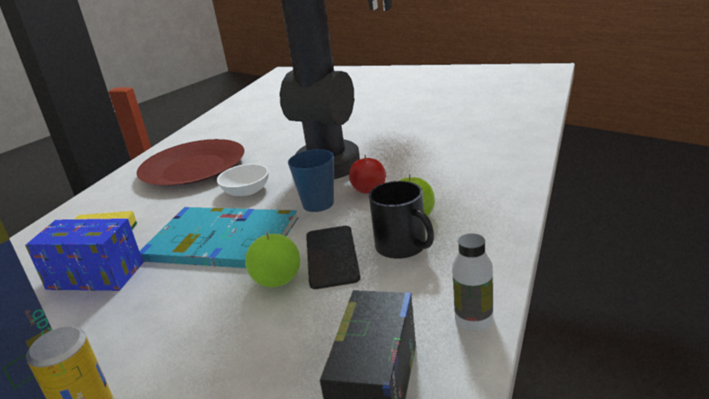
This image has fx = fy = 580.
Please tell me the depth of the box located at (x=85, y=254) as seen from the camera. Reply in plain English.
Maybe 825mm.
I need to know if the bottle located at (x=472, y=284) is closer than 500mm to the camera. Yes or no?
no
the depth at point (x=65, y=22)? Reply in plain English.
Roughly 2295mm from the viewpoint.
